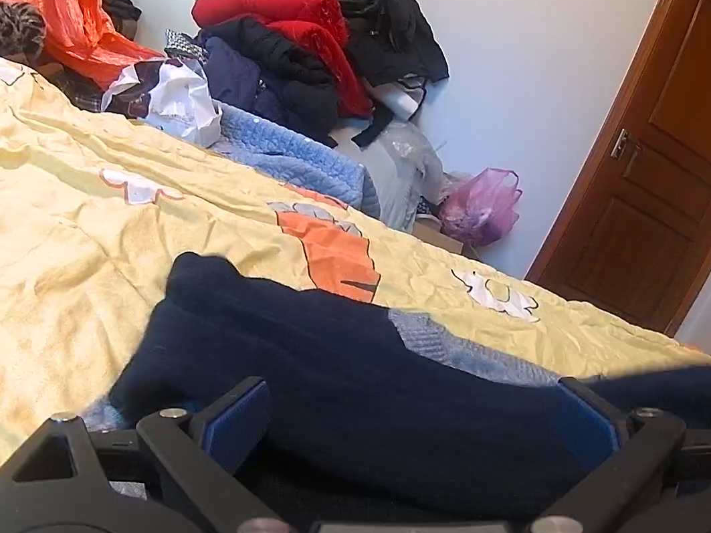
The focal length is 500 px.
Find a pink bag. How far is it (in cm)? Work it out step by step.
Position in the image: (478, 207)
Endpoints: (466, 180), (499, 240)
Size in the image = √((499 − 466)² + (240 − 180)²) = 68 px
Real size ≈ 28.5 cm
Distance = focal length × real size / size in the image = 500 × 28.5 / 68 = 209.6 cm
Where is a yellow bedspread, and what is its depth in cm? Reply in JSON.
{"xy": [17, 234], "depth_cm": 20.2}
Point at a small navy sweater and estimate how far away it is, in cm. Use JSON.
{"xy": [351, 374], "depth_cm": 23.2}
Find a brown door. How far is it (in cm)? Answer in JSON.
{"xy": [672, 167], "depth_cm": 212.3}
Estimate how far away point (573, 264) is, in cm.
227.5
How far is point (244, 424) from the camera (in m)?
0.122
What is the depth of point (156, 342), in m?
0.185
